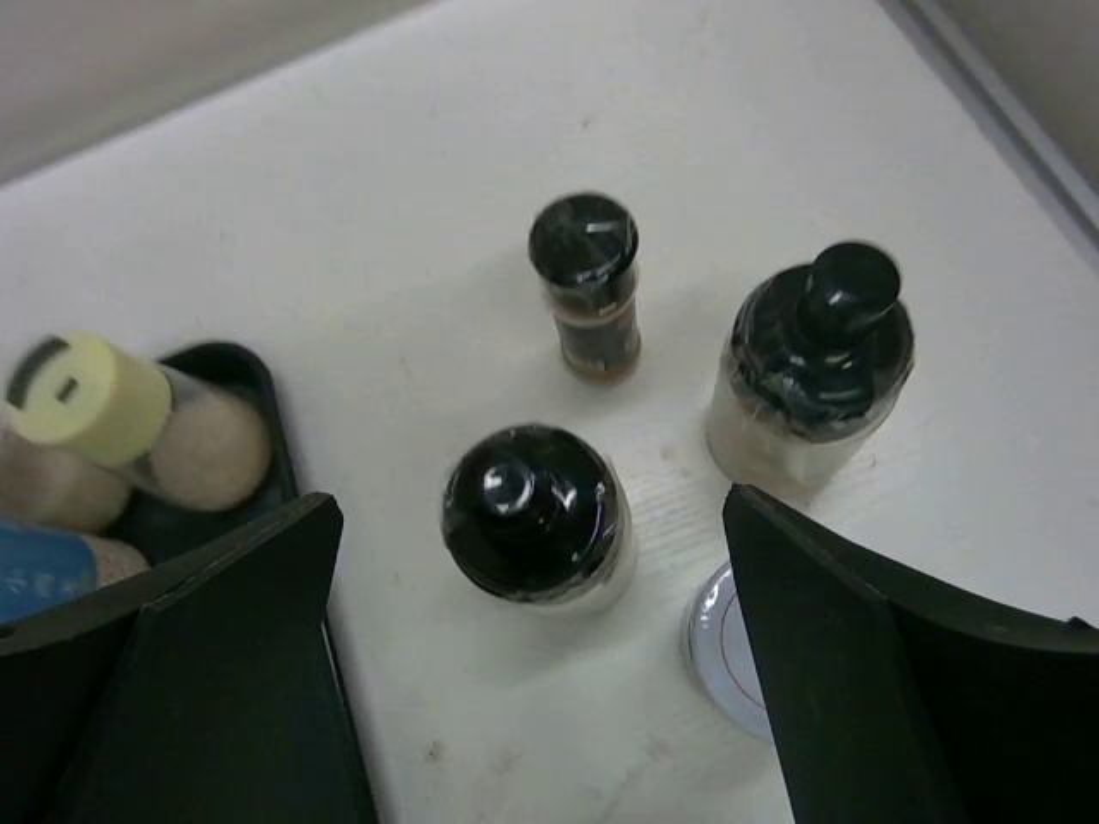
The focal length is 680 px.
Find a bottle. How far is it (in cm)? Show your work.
Pixel: (814, 369)
Endpoints: (732, 332), (894, 403)
Apparent span = √((894 − 732)² + (403 − 332)²) = 177 px
Actual span ≈ 5.7 cm
Distance = focal length × actual span / apparent span = 680 × 5.7 / 177 = 21.9 cm
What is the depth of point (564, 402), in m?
0.34
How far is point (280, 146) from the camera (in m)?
0.42
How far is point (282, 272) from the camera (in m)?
0.39
